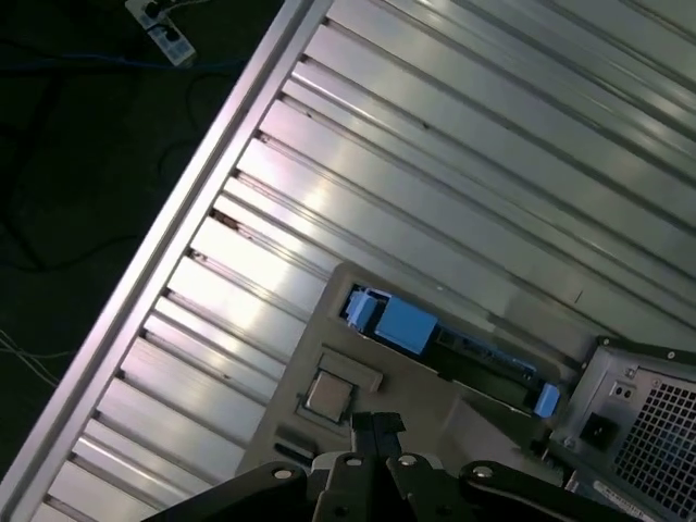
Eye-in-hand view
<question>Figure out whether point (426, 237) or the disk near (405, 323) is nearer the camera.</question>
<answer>disk near (405, 323)</answer>
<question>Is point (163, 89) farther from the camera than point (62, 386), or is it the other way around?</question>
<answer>point (163, 89)</answer>
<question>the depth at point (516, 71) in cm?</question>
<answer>39.2</answer>
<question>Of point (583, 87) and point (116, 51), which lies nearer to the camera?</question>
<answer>point (583, 87)</answer>
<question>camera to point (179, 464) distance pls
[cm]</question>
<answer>36.8</answer>
